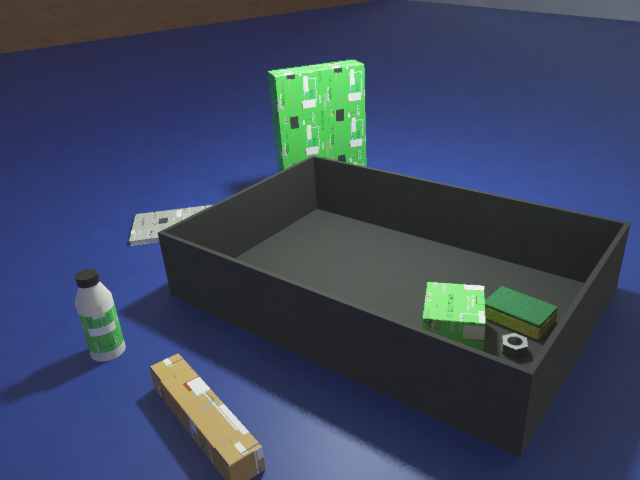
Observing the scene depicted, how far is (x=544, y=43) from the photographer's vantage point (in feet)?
8.809

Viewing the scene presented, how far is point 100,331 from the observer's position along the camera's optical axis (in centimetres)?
82.0

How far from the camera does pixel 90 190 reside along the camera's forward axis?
1.425 m

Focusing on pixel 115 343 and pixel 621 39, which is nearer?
pixel 115 343

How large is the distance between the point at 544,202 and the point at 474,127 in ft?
1.707

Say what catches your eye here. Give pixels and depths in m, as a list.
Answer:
- nut (514, 346): 0.789 m
- box (456, 312): 0.791 m

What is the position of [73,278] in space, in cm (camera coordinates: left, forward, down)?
(44.5, 105.7, 6.9)

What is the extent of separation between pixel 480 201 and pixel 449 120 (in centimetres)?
81.3

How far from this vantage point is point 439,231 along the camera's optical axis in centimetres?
107.7

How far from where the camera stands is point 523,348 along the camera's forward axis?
0.787 metres

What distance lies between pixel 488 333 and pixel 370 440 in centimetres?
26.2

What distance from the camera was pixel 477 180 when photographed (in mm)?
1341

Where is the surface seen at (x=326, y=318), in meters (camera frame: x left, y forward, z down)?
(-0.008, 0.759, 0.102)

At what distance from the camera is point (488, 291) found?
0.938m

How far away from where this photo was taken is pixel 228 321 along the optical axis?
90.9 centimetres

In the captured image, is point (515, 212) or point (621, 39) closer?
point (515, 212)

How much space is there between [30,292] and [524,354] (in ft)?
2.682
